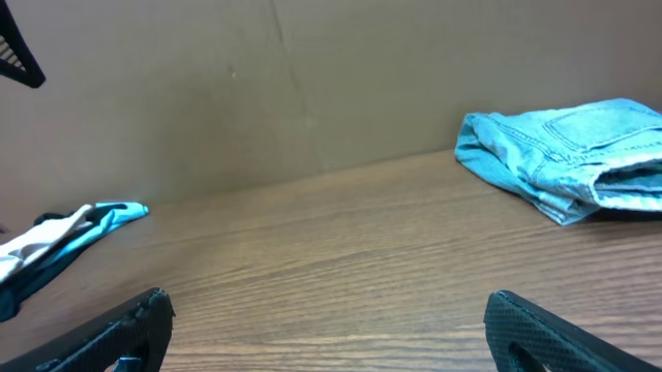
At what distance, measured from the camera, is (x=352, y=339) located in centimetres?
30.4

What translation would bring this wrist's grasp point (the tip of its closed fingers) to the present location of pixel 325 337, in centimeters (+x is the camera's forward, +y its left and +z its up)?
(22.0, 0.2, -10.9)

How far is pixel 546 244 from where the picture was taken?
1.129 feet

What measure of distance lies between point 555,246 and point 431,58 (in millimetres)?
340

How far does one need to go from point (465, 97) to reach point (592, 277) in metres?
0.356

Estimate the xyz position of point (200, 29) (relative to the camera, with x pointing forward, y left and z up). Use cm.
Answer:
(54.2, 20.8, 25.3)

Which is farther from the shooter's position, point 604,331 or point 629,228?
point 629,228

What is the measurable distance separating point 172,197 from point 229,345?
48.0 cm

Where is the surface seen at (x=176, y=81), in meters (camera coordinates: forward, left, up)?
(0.590, 0.268, 0.183)

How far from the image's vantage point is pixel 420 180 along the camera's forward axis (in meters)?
0.534

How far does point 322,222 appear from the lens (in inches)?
19.62

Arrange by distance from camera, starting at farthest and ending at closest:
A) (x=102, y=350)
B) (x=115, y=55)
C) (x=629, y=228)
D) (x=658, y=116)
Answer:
(x=115, y=55) → (x=658, y=116) → (x=629, y=228) → (x=102, y=350)

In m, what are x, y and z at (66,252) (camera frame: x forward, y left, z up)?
(0.597, 0.470, -0.123)

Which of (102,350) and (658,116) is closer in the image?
(102,350)

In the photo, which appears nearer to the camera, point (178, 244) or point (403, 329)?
point (403, 329)

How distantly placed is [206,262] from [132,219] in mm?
323

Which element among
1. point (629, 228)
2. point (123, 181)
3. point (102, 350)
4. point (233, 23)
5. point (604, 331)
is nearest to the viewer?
point (102, 350)

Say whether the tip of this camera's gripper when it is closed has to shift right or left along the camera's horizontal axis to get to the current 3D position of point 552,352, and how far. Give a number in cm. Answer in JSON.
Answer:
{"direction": "right", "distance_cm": 4.6}

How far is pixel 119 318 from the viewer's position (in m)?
0.073

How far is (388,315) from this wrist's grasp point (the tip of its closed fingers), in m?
0.247

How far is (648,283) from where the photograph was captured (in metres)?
0.277

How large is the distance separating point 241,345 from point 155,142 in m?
0.481

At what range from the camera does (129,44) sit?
0.564 metres

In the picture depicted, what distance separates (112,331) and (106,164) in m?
0.759

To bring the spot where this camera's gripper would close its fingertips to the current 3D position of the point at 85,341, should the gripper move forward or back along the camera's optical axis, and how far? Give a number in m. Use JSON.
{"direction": "back", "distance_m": 0.032}

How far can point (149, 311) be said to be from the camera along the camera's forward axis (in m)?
0.084

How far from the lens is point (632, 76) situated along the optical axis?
1.748 feet
